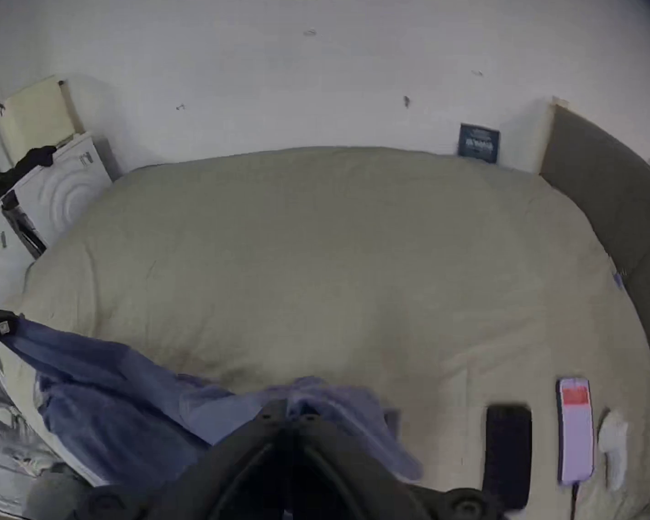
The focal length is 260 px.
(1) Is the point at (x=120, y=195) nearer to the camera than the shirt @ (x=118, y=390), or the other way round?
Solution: The shirt @ (x=118, y=390).
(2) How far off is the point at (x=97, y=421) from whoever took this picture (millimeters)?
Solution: 193 mm.
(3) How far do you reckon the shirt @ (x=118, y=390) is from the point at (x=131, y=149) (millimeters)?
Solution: 1479 mm.
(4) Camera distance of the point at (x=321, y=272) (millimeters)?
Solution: 458 mm.
